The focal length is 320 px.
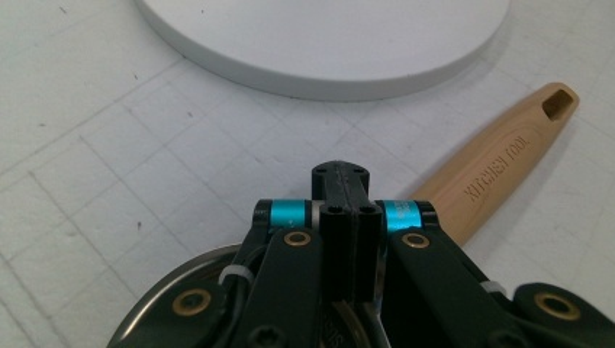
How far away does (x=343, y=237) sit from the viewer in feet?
0.217

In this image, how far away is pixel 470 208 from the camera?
0.104m

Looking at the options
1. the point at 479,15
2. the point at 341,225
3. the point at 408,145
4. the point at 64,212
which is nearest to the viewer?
the point at 341,225

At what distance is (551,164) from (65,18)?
0.225 metres

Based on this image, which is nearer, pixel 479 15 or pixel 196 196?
pixel 196 196

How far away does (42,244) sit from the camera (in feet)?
0.324

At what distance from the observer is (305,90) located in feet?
0.430

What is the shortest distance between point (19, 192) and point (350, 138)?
0.389ft

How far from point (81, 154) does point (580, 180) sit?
0.195 m

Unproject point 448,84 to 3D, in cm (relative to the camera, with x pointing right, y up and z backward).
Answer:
(6.6, 4.2, -14.6)

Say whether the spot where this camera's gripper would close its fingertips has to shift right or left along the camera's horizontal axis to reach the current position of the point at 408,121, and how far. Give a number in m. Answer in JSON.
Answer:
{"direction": "right", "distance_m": 0.033}

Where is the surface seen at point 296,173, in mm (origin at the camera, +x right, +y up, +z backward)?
(-4, 0, -118)

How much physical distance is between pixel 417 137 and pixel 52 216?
136 mm

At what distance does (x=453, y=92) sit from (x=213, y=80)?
4.23 inches

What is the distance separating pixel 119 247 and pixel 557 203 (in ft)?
0.524

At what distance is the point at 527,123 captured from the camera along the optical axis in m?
0.128

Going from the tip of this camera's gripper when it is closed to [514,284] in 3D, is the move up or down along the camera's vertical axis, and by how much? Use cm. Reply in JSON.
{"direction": "down", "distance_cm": 3.0}

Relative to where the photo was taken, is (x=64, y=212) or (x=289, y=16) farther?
(x=289, y=16)

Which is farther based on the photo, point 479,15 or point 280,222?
point 479,15

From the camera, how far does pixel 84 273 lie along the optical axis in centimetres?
9.6

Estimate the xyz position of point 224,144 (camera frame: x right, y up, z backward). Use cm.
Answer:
(-3.2, 1.2, -12.1)

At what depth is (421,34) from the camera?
0.145 metres

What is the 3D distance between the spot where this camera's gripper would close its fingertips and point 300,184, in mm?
13

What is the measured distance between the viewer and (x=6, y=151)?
0.112m

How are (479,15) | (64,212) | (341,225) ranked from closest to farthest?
(341,225), (64,212), (479,15)

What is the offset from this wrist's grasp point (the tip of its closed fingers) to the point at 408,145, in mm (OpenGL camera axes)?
(31, 19, -15)

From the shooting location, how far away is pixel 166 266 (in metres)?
0.099
